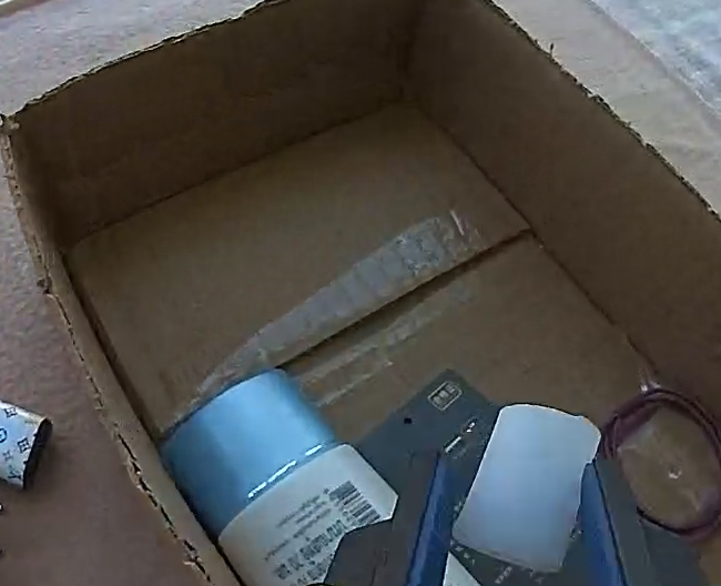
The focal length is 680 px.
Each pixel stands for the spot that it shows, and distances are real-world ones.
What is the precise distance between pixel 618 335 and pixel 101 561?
0.615 feet

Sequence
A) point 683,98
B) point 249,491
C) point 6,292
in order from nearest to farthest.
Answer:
point 249,491, point 6,292, point 683,98

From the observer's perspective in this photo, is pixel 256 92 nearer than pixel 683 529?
No

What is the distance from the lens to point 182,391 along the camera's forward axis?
7.90 inches

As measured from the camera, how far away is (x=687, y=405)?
21.0cm

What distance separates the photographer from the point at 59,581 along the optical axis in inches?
6.76

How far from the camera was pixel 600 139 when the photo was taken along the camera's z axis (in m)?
0.209

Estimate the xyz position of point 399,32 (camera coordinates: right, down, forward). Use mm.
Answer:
(12, -99, 247)

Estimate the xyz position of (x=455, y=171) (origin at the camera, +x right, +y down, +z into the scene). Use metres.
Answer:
(0.036, -0.047, 0.257)

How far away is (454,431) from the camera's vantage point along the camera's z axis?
7.98 inches

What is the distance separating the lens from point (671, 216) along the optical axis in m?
0.198

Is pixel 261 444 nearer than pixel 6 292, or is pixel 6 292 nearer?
pixel 261 444

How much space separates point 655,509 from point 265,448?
0.122 metres

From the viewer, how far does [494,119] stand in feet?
0.797

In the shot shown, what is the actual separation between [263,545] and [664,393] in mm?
141

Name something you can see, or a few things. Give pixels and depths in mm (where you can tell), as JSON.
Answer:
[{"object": "blue-capped bottle", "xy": [335, 523]}, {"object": "small white cup", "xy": [527, 481], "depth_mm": 112}]

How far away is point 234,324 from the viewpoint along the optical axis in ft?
0.704

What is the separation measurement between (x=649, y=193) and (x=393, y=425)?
109 millimetres
